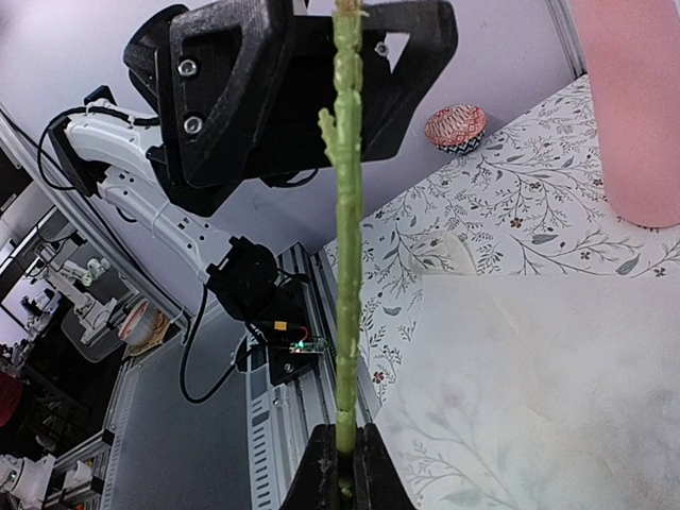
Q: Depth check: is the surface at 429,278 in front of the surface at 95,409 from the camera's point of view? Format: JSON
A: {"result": true}
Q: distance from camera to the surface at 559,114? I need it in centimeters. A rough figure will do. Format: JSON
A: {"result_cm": 53}
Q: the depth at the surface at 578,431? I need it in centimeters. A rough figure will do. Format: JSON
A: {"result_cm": 21}
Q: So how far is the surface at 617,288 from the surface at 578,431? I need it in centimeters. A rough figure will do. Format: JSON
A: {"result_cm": 14}
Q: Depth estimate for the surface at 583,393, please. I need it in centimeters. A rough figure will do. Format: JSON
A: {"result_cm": 23}
